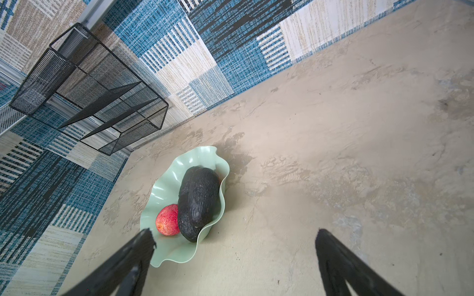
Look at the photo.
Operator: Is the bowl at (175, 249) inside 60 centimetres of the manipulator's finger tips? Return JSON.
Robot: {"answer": true}
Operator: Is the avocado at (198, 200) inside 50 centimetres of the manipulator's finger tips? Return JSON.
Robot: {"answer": true}
